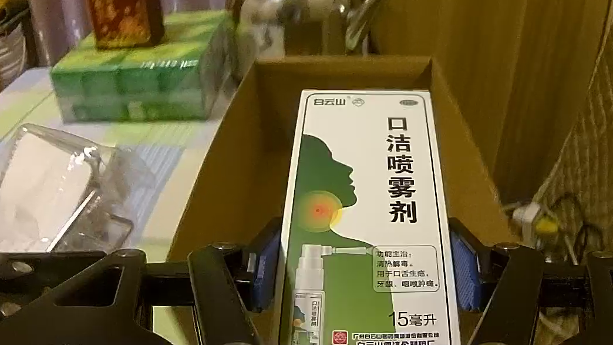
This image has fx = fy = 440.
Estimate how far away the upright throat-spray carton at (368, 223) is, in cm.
13.1
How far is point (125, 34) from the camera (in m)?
0.594
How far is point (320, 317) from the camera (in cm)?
10.6
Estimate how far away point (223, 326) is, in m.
0.064
